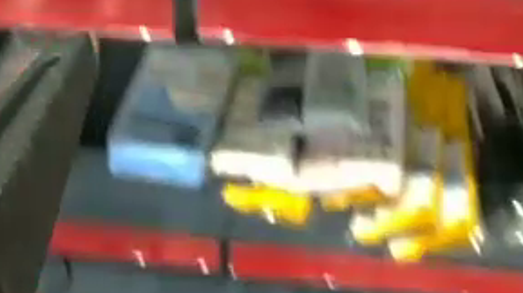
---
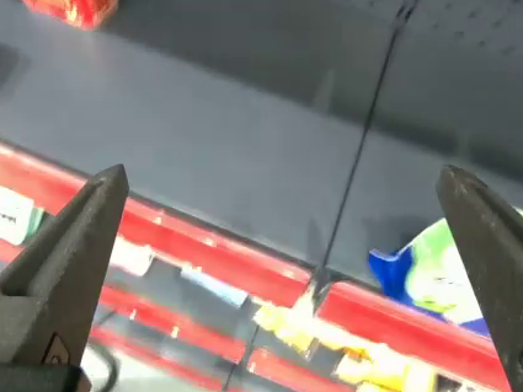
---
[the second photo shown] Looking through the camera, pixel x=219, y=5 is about 16.1 in away.
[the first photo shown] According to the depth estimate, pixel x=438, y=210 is 26.5 in from the camera.
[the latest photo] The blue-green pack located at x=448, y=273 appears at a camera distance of 8.8 in.
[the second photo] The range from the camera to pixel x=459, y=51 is 17.1 in.
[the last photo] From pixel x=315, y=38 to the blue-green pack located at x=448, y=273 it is 10.9 in.
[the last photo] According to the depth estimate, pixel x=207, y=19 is 15.6 in from the camera.
